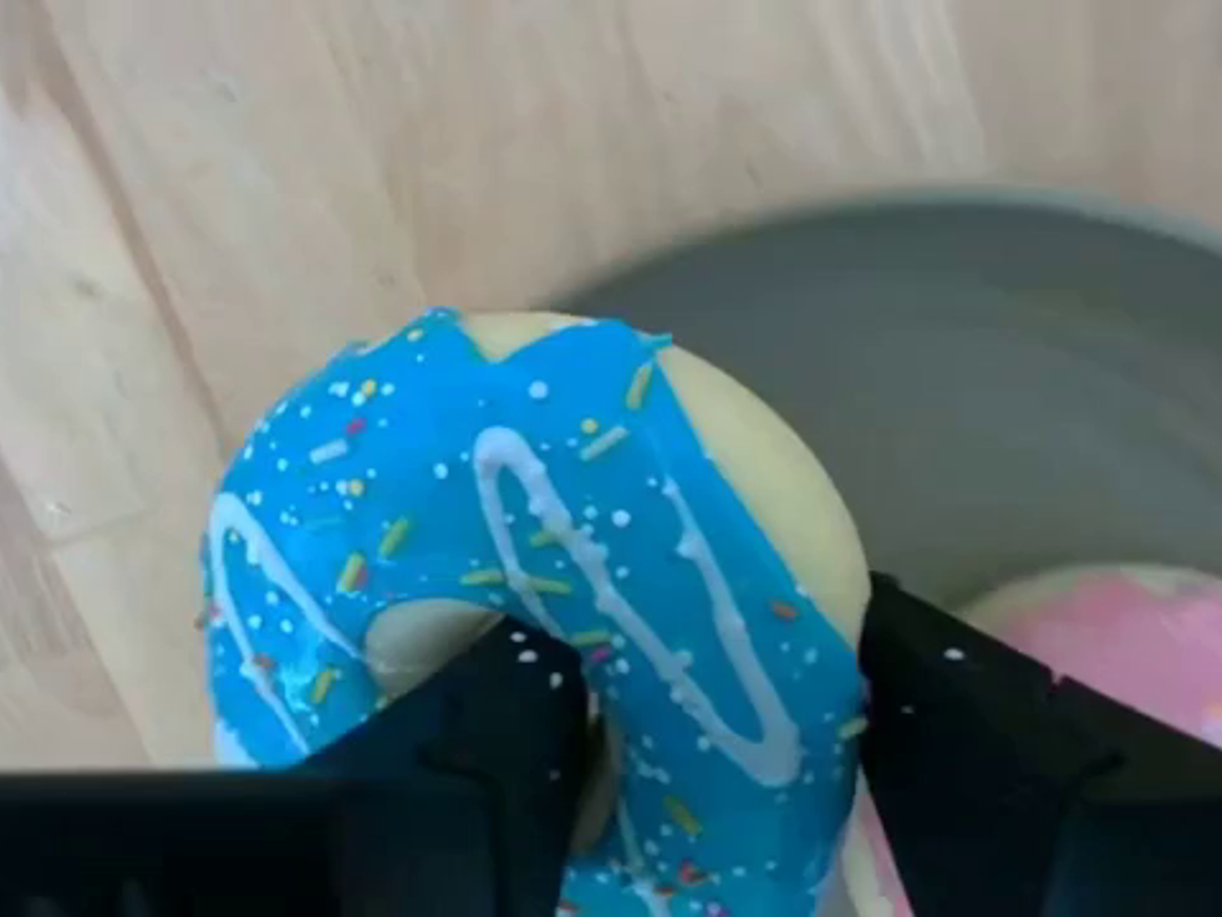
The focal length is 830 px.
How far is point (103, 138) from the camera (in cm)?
14.2
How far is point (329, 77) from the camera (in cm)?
13.4
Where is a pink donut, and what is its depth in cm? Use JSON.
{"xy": [1205, 666], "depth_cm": 10.9}
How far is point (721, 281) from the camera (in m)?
0.130
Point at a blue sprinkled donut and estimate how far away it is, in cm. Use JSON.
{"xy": [533, 513], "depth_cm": 7.8}
